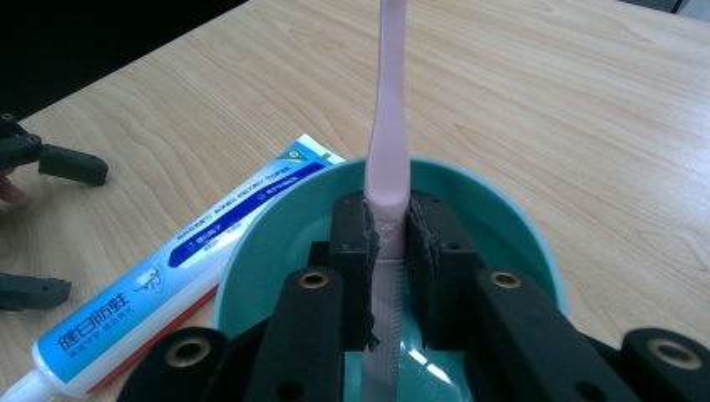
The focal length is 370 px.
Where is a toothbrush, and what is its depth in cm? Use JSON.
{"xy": [387, 173], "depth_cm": 9.4}
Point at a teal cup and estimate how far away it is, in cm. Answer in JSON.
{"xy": [292, 225], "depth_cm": 12.2}
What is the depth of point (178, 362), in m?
0.055
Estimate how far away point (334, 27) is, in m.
0.363
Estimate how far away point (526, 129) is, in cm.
24.7
